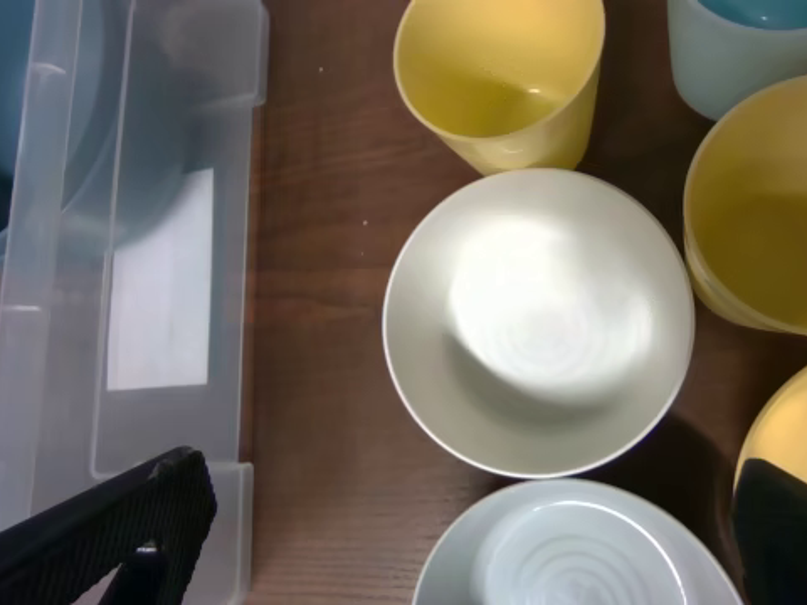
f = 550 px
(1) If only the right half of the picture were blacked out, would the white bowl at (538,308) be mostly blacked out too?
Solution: Yes
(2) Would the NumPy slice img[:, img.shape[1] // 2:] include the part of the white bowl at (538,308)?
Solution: Yes
